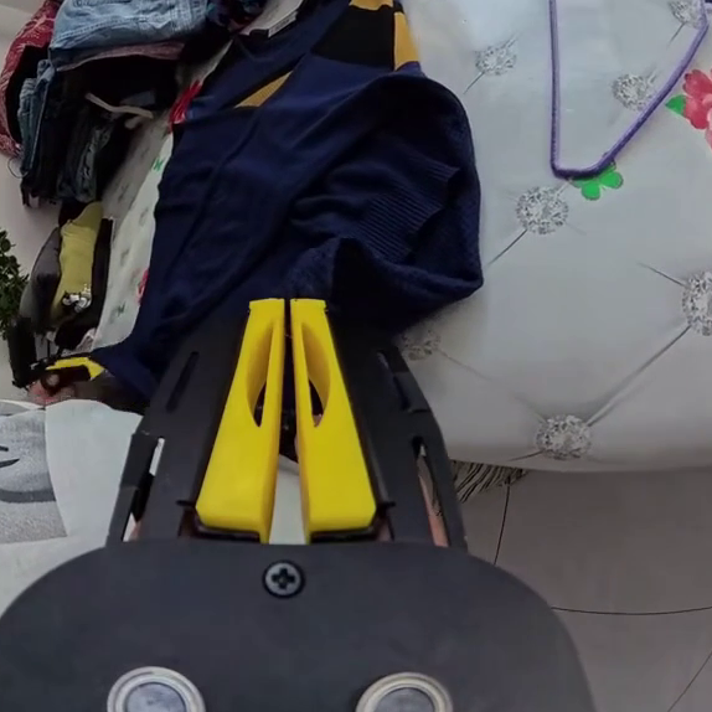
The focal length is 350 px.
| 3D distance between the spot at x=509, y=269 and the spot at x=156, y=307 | 53 cm. |
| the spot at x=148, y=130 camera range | 73 cm. |
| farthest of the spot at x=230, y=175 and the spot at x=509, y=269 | The spot at x=230, y=175. |
